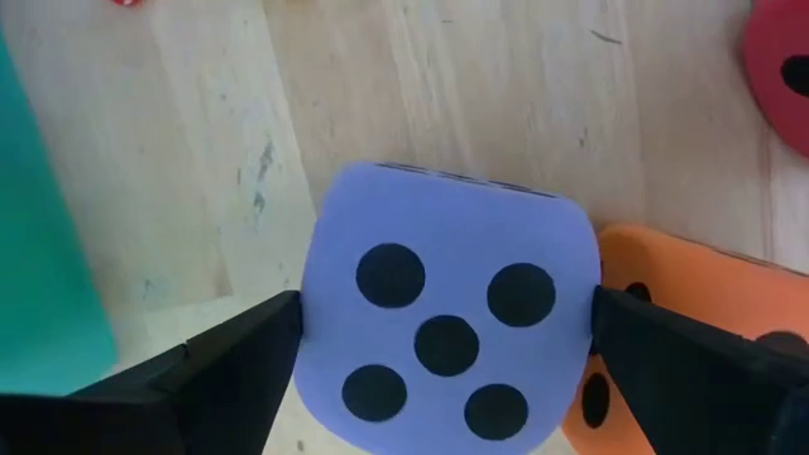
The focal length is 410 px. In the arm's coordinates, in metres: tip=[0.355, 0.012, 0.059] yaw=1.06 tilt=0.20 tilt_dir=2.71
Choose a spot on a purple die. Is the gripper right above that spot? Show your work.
Purple die: at (450, 276)
Where the gripper would land: (445, 303)
Gap right in the picture ≈ 0.001 m
Gap up in the picture ≈ 0.009 m
Picture right, in the arm's axes = (cos(yaw), sin(yaw)) = (cos(1.06), sin(1.06)) = (0.489, 0.872)
Picture up, in the arm's axes = (-sin(yaw), cos(yaw)) = (-0.872, 0.489)
Move = gap right × picture right + gap up × picture up = 0.001 × (0.489, 0.872) + 0.009 × (-0.872, 0.489) = (-0.007, 0.005) m
New position = tip + move = (0.355, 0.012) + (-0.007, 0.005) = (0.348, 0.017) m
Distance to move = √((-0.007)² + 0.005²) = 0.009 m
Lined up (within 0.02 m)? 0.009 < 0.02, so yes
